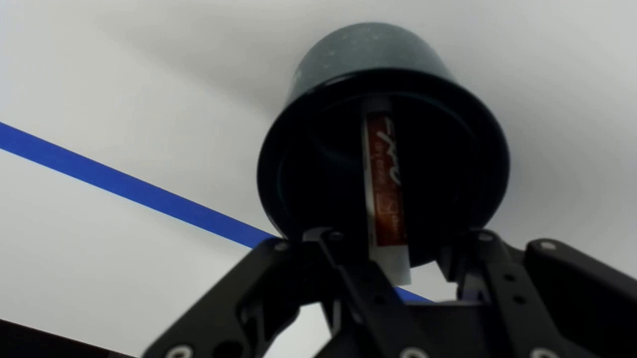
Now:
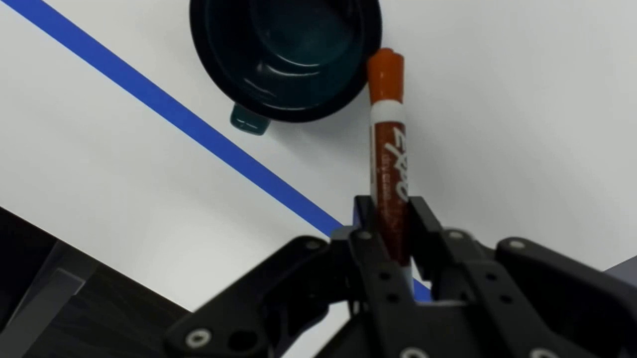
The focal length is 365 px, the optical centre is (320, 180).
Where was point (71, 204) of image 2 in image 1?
[134, 324]
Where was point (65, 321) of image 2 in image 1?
out of view
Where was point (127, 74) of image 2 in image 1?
[170, 201]
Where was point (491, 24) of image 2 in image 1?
[599, 75]
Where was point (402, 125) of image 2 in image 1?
moved
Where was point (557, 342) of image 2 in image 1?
on the gripper
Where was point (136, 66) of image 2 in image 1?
[179, 192]
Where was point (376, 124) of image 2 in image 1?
moved
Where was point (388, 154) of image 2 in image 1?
moved
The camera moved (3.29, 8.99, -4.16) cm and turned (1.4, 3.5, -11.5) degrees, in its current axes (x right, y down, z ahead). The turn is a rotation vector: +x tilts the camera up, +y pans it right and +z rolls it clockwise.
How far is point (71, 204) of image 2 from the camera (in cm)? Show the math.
In image 1: (134, 324)
Lens distortion: small
Without the rotation = (134, 324) rotated by (-1.4, -3.5, 11.5) degrees = (76, 296)
Disparity in y = 296 - 204 = 92 px
Pixels from centre = 296 - 180 = 116 px
Depth = (focal length · move down - pixels from centre · move ahead) / disparity = (365 · 8.99 - 116 · (-4.16)) / 92 = (3281.35 - (-482.56)) / 92 = 3763.91 / 92 = 40.9 cm
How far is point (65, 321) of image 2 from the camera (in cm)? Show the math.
In image 1: out of view, so can't triangulate
Depth ≈ 155.4 cm
